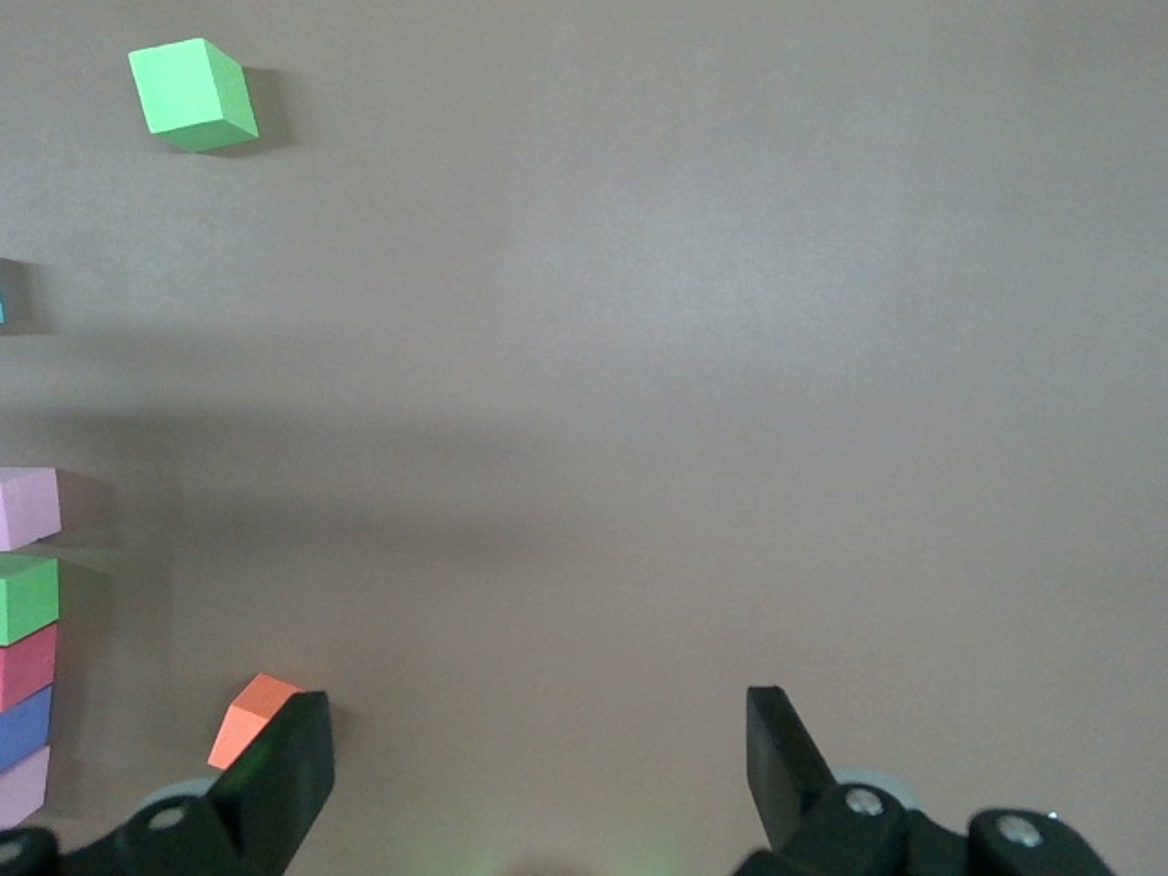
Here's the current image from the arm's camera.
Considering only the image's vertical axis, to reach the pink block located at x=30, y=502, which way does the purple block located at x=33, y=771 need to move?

up

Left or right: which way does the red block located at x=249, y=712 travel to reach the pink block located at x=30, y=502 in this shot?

left

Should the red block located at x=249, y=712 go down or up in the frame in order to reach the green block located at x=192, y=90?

up

